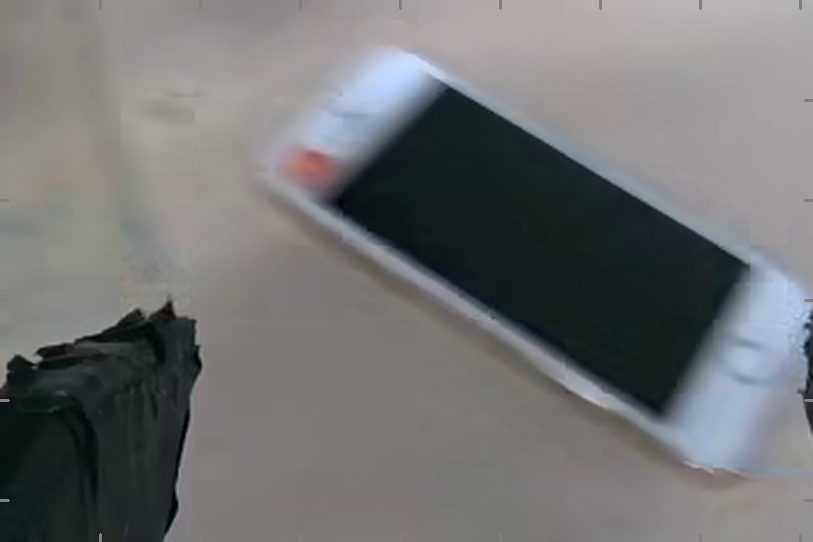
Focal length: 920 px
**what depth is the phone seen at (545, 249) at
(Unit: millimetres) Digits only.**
196

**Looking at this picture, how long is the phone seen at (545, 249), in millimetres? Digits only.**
119

